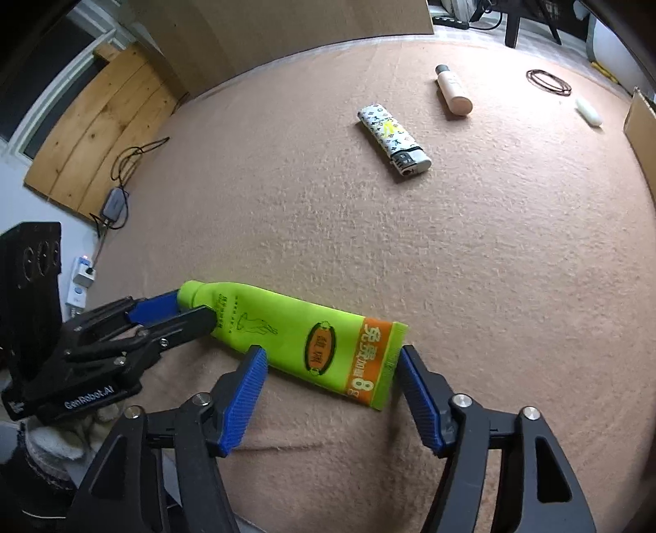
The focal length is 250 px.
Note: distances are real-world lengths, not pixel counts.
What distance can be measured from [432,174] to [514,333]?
10.8 centimetres

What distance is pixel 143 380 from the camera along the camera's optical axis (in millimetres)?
195

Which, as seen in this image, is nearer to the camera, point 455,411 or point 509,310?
point 455,411

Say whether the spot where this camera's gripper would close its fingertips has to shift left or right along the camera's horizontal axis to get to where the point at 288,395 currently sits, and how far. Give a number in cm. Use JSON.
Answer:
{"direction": "left", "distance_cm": 2.5}

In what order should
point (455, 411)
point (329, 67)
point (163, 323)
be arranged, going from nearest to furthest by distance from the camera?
point (455, 411)
point (163, 323)
point (329, 67)

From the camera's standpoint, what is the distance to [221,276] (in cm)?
18.5

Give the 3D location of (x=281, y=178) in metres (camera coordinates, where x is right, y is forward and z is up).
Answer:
(-0.039, 0.192, 0.087)

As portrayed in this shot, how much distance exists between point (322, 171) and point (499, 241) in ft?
0.431

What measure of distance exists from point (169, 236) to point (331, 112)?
21.4 centimetres

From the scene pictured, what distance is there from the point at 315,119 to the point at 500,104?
0.171 metres

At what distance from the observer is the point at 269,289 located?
164mm

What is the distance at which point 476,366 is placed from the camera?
0.106 meters

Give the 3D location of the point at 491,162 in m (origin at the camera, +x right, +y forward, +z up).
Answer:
(0.108, 0.129, 0.082)

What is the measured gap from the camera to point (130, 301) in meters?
0.156

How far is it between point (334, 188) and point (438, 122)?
10.0 centimetres

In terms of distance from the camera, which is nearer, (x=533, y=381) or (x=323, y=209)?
(x=533, y=381)

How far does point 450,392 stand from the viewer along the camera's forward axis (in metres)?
0.077

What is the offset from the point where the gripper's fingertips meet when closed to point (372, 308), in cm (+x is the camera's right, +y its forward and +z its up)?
(2.2, 0.5, 2.4)

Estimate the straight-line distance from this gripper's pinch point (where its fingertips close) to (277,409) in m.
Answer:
0.050

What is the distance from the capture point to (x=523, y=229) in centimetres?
11.2

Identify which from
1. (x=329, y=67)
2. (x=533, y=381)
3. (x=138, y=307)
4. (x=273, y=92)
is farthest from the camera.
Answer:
(x=273, y=92)

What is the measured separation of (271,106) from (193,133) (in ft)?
0.575

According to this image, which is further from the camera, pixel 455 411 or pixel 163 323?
pixel 163 323

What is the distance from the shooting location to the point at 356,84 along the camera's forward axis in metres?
0.202

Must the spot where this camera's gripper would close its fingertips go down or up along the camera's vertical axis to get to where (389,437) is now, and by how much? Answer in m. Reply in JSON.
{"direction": "down", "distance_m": 0.041}

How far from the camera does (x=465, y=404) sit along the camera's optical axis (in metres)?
0.067

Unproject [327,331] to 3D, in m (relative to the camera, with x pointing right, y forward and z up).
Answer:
(-0.001, 0.127, -0.023)
